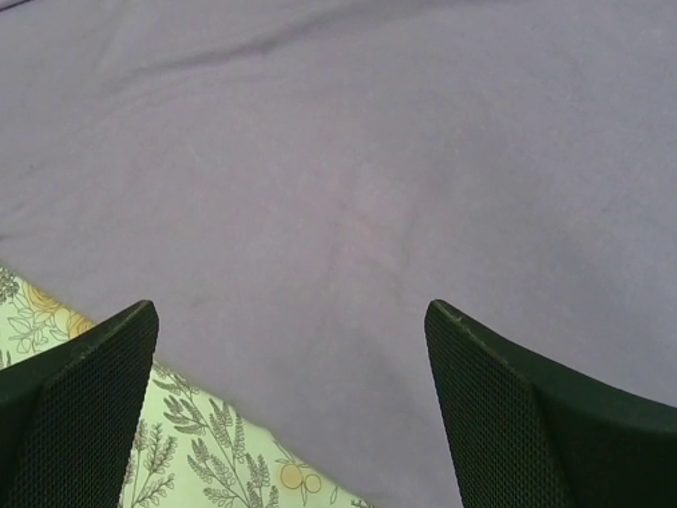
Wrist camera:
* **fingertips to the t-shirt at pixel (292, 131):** 7.2 inches.
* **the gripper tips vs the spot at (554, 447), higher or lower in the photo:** Higher.
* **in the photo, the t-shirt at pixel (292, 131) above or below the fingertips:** Above.
